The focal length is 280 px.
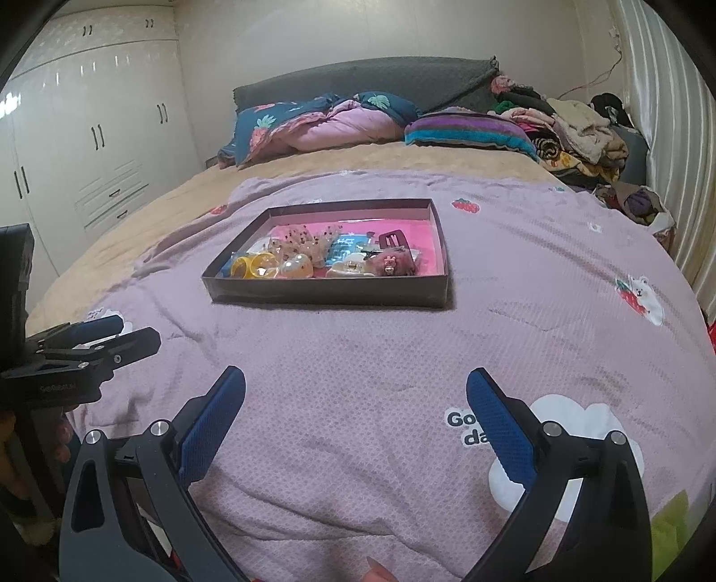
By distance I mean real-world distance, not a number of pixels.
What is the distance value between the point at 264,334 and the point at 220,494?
0.170m

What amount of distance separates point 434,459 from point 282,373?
0.150 m

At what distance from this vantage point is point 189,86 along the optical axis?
6.046 feet

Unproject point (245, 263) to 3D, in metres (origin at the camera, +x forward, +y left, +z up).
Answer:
(0.335, 0.143, 0.039)

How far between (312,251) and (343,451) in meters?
0.251

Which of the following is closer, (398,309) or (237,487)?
(237,487)

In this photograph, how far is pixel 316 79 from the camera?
65.50 inches

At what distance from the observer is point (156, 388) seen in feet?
0.740

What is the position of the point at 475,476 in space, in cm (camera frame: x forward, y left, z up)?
(14.6, -8.3, -12.6)

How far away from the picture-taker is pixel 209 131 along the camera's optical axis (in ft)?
7.134

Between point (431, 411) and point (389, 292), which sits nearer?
point (431, 411)

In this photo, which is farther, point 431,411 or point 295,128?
point 295,128

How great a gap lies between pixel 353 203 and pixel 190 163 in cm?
277.1

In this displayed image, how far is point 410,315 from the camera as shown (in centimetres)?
27.7

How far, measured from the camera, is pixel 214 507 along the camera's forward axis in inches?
5.58

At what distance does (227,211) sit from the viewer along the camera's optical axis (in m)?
0.597

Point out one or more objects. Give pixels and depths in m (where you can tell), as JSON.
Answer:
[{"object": "striped pillow", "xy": [470, 130], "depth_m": 0.988}, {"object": "blue card", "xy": [343, 249]}, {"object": "maroon hair clip", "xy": [394, 238], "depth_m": 0.352}, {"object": "shallow dark box", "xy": [331, 291], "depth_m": 0.294}, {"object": "fuzzy pink clip", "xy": [394, 264], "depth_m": 0.272}]

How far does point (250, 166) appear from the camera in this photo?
1.277 m
